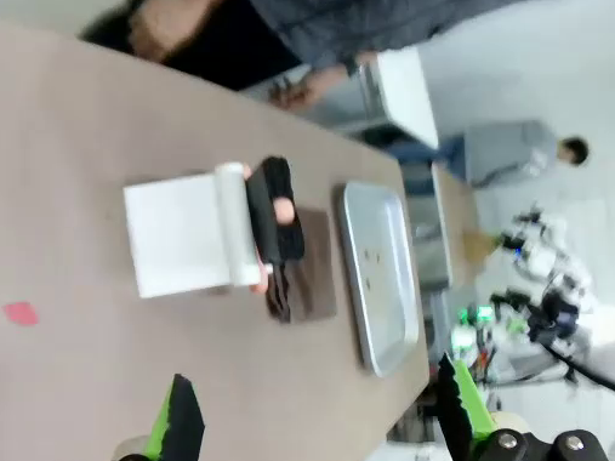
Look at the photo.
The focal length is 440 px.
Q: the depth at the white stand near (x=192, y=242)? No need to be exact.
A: Roughly 38 centimetres
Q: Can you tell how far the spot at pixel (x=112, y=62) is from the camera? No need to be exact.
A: Roughly 39 centimetres
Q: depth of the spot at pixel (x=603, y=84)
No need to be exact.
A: Roughly 308 centimetres
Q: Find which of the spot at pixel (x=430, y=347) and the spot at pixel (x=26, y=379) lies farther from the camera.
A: The spot at pixel (x=430, y=347)
